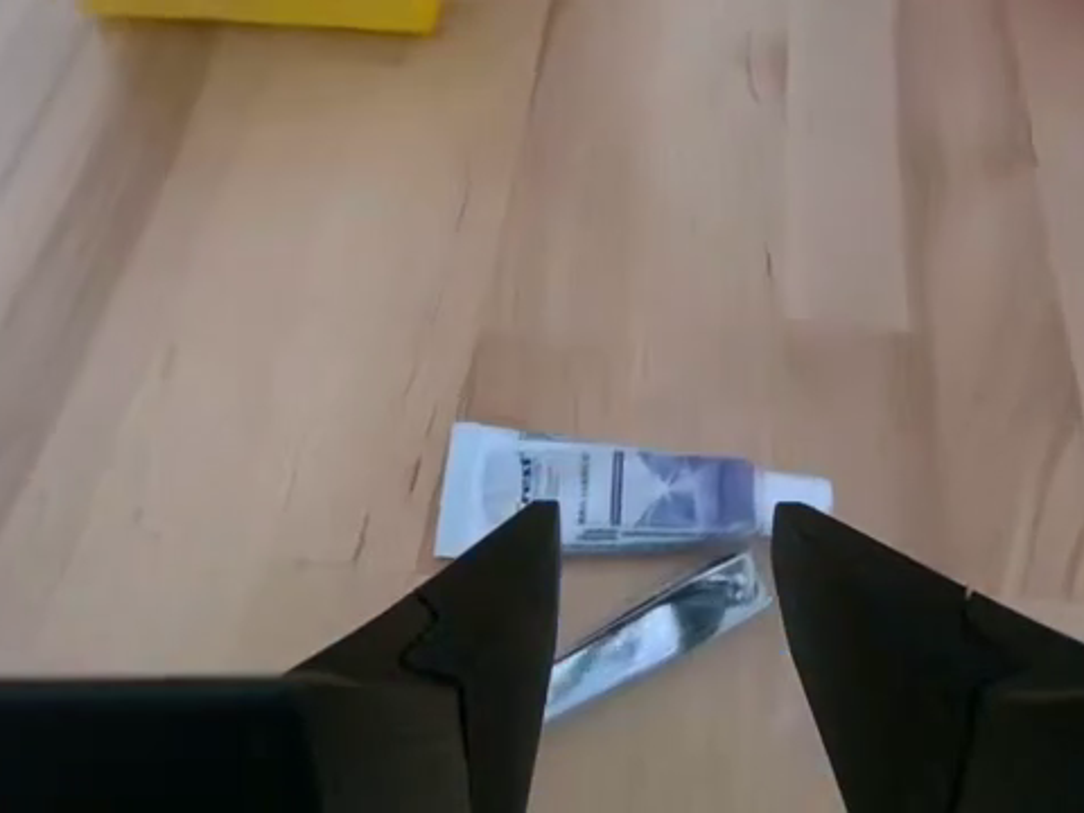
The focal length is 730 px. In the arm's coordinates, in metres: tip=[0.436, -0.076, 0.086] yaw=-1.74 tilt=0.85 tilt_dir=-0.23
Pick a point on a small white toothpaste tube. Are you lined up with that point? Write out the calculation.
Small white toothpaste tube: pixel (647, 500)
Where the gripper would land if it went straight down: (623, 645)
Error right in the picture ~ 0.005 m
Error up in the picture ~ 0.034 m
Picture right, in the arm's axes = (cos(yaw), sin(yaw)) = (cos(-1.74), sin(-1.74)) = (-0.168, -0.986)
Picture up, in the arm's axes = (-sin(yaw), cos(yaw)) = (0.986, -0.168)
Move = error right * picture right + error up * picture up = 0.005 * (-0.168, -0.986) + 0.034 * (0.986, -0.168) = (0.033, -0.011) m
Goal = tip + move = (0.436, -0.076) + (0.033, -0.011) = (0.469, -0.087) m
Length of the move = sqrt(0.033**2 + (-0.011)**2) = 0.035 m
Lined up (within 0.02 m)? 0.035 >= 0.02, so no
